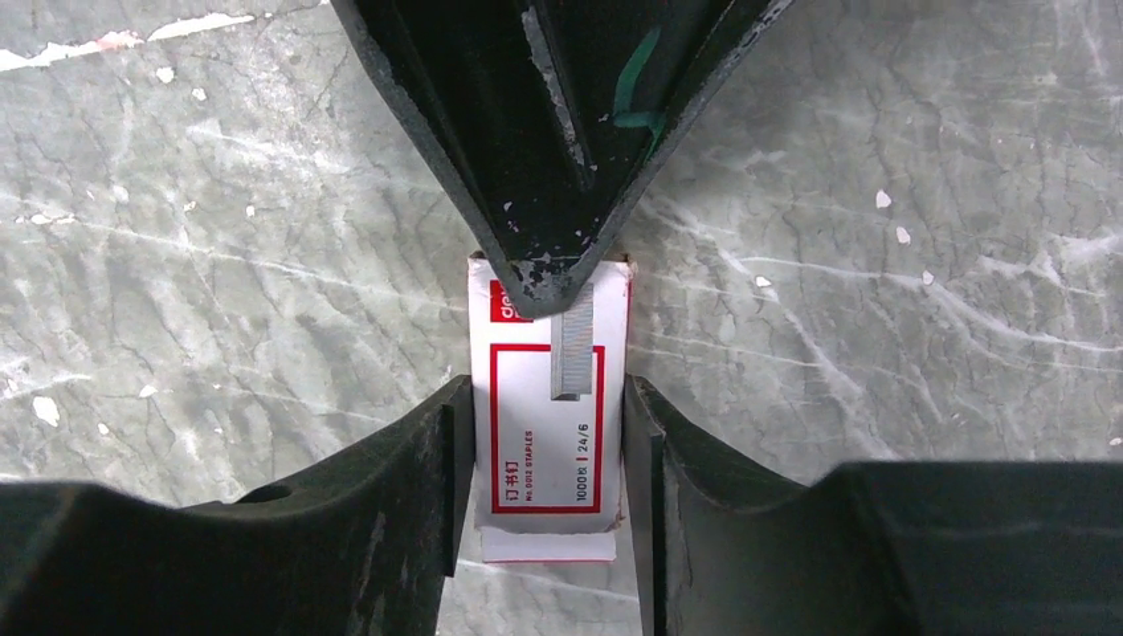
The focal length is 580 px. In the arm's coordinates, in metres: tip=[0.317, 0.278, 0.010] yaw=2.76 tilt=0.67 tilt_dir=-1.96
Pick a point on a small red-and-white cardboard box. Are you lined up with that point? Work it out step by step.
Small red-and-white cardboard box: pixel (547, 361)
Going straight down, the gripper lands at: (549, 387)
Error right in the image ~ 0.000 m
Error up in the image ~ 0.011 m
Image right, in the arm's axes = (cos(yaw), sin(yaw)) = (cos(2.76), sin(2.76)) = (-0.928, 0.372)
Image up, in the arm's axes = (-sin(yaw), cos(yaw)) = (-0.372, -0.928)
Move = error right * image right + error up * image up = 0.000 * (-0.928, 0.372) + 0.011 * (-0.372, -0.928) = (-0.004, -0.010) m
Target = tip + move = (0.317, 0.278) + (-0.004, -0.010) = (0.313, 0.268) m
Length of the move = sqrt((-0.004)**2 + (-0.010)**2) = 0.011 m
Lined up (within 0.02 m)? 0.011 < 0.02, so yes
